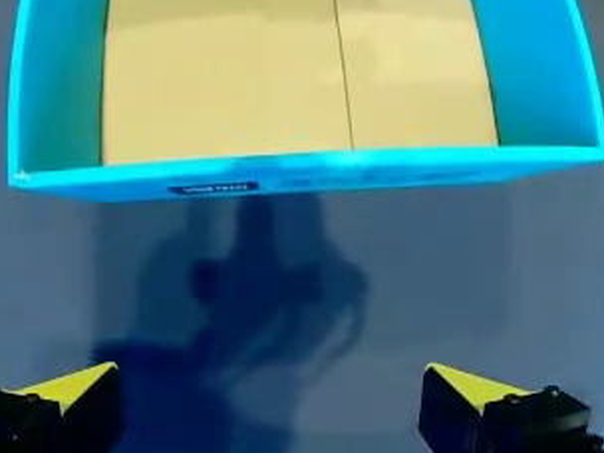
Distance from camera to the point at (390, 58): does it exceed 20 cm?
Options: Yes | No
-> Yes
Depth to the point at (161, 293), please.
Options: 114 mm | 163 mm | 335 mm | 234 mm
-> 335 mm
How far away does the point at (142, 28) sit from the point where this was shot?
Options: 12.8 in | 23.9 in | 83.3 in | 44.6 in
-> 12.8 in
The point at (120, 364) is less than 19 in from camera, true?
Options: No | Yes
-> Yes
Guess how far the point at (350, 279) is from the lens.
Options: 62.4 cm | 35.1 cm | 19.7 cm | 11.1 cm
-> 35.1 cm
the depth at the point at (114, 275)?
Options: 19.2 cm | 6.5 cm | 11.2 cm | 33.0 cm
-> 33.0 cm
